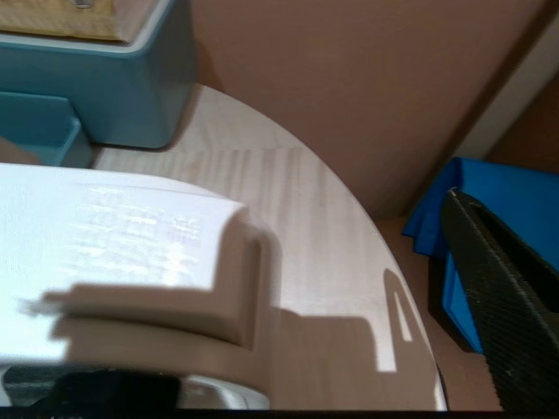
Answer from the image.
Along the viewing direction, how far away is the surface at 229,153, in millimeters? -> 301 millimeters
Which object lies further away from the lens, the surface at 124,53 or the surface at 401,34? -> The surface at 401,34
Next: the surface at 183,160 or the surface at 28,29, which is closer to the camera? -> The surface at 28,29
Estimate depth: the surface at 342,305. Use millimeters. -> 228 millimeters
what is distance of the surface at 75,75 to the camera
Use millimeters. -> 240 millimeters
